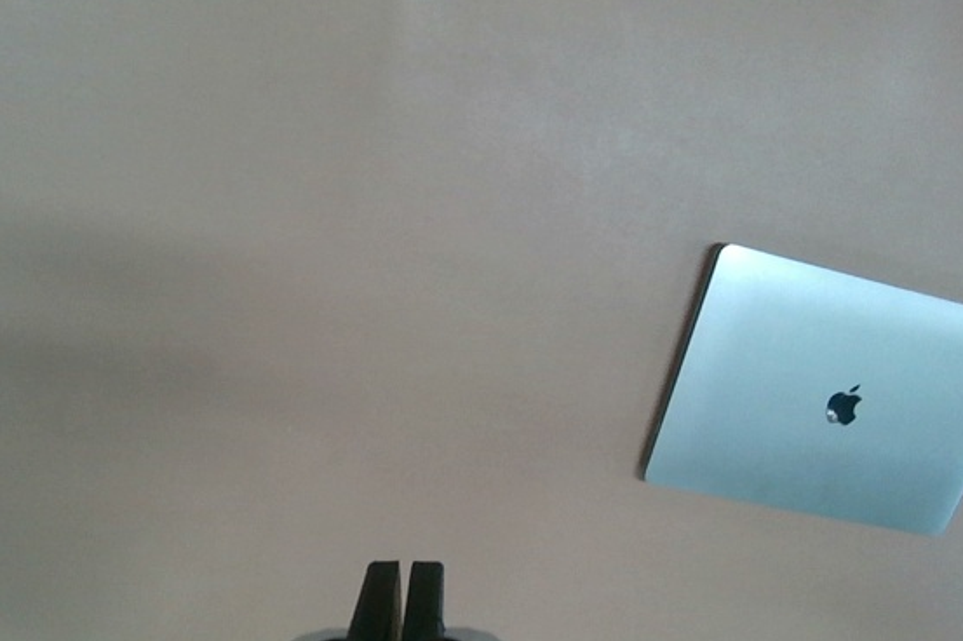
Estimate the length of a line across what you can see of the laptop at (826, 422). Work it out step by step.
Actual size ≈ 20.9 cm
Opposite edges: (804, 510), (865, 279)
Size in pixels = √((865 − 804)² + (510 − 279)²) = 239 px
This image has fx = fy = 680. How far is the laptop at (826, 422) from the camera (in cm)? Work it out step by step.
Depth = focal length × actual size / size in pixels = 680 × 20.9 / 239 = 59.5 cm
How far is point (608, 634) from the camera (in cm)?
61.9
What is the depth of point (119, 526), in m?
0.542
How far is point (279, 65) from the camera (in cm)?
46.8
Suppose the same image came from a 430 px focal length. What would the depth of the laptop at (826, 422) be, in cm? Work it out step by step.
Depth = focal length × actual size / size in pixels = 430 × 20.9 / 239 = 37.6 cm
